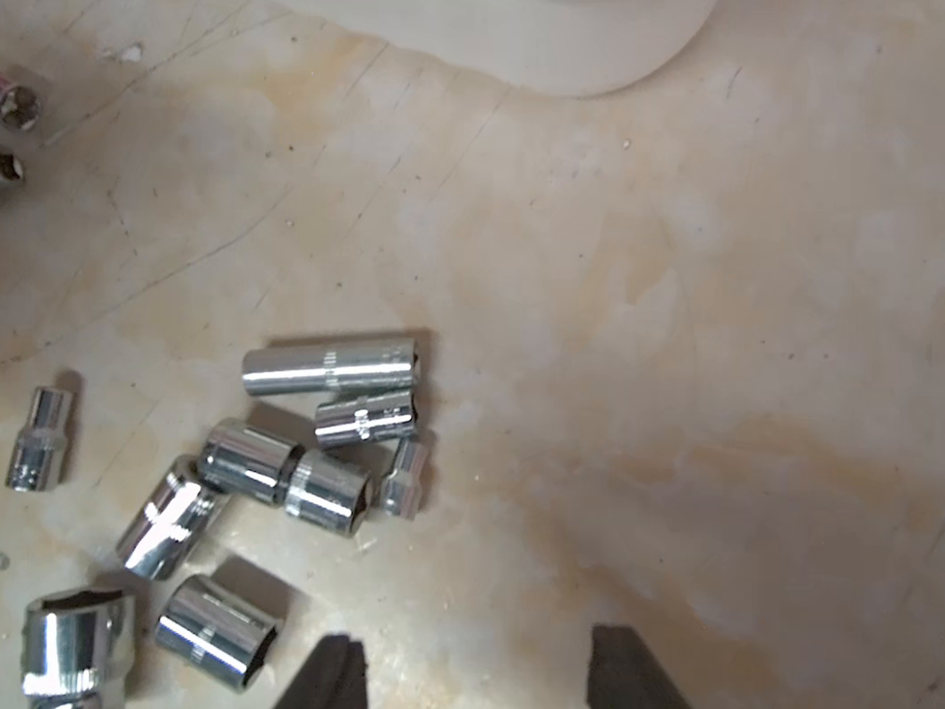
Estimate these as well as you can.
Q: Splitting the picture with one vertical line so the medium socket located at x=217, y=630 and the short socket located at x=38, y=451 land on different sides, which side gets the medium socket located at x=217, y=630: left or right?
A. right
B. left
A: A. right
Q: If I tell the robot to shift its gripper rightward in the camera frame, will that help it reach the medium socket located at x=217, y=630?
A. yes
B. no
A: B. no
Q: Splitting the photo into two halves along a vertical line through the gripper, is the short socket located at x=38, y=451 found in the left or right part?
A. right
B. left
A: B. left
Q: If fog creeps into the image from the bottom edge, which of the short socket located at x=38, y=451 or the medium socket located at x=217, y=630 is swallowed first?
A. the medium socket
B. the short socket
A: A. the medium socket
